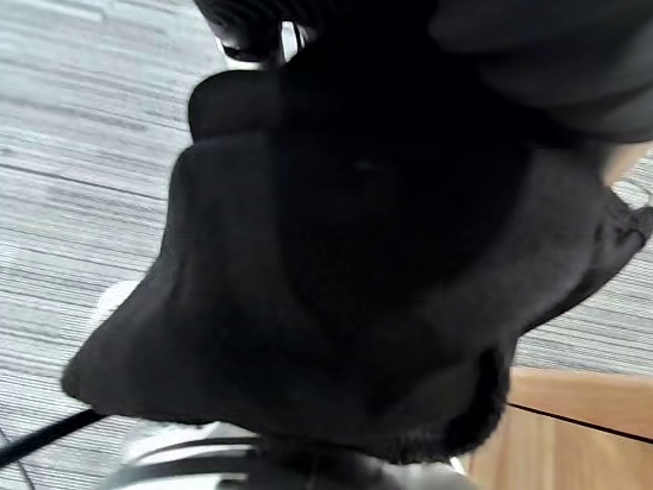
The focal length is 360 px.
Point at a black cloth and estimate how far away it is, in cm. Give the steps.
Location: (371, 228)
Opposite edges: (249, 428), (477, 77)
Size in the image = √((477 - 249)² + (428 - 77)²) = 419 px
Real size ≈ 8.1 cm
Distance = focal length · real size / size in the image = 360 · 8.1 / 419 = 7.0 cm
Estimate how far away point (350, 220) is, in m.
0.064
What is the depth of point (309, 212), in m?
0.064
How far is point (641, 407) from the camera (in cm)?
25.0
